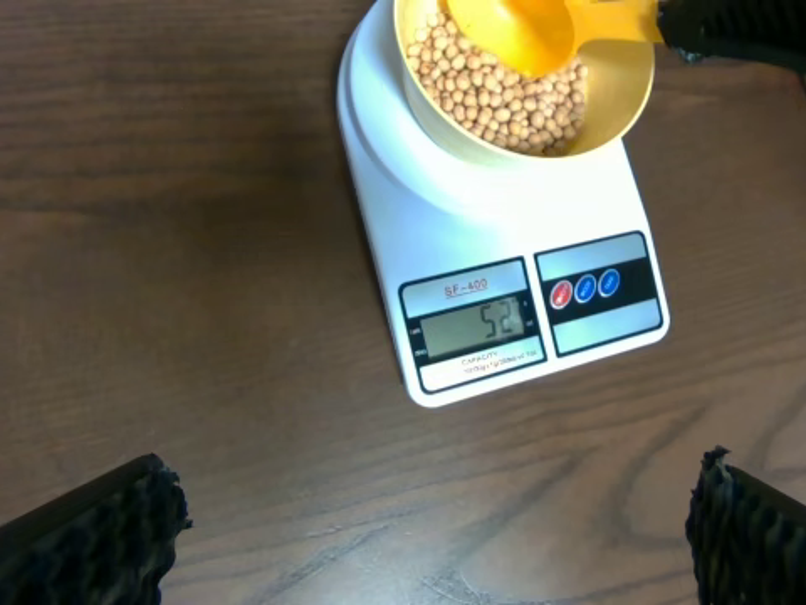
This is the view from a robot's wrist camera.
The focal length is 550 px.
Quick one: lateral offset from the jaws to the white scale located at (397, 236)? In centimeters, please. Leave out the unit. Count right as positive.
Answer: -2.1
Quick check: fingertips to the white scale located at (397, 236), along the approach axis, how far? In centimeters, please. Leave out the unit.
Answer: 18.1
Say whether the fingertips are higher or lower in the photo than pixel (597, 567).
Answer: higher
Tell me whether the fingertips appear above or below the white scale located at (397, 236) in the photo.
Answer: below
